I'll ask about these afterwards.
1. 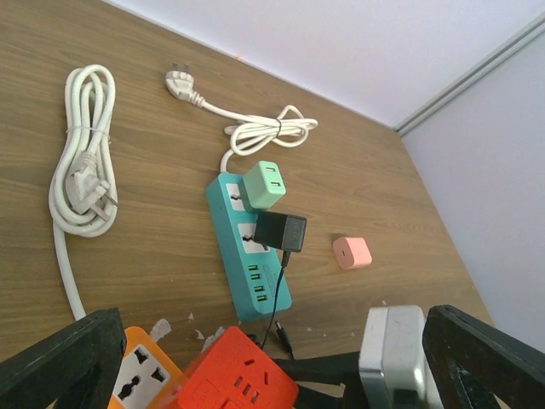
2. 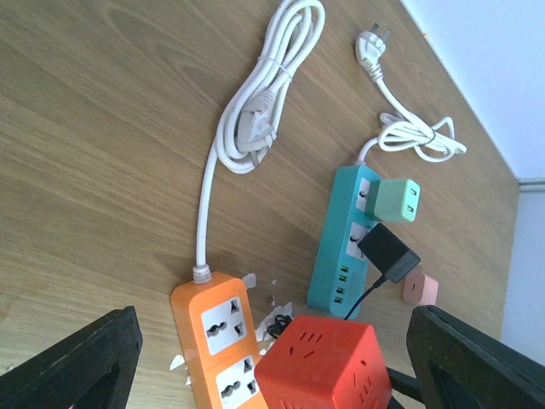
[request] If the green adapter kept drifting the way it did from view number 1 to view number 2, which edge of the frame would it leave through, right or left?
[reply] right
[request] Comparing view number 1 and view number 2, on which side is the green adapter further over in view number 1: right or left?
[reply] left
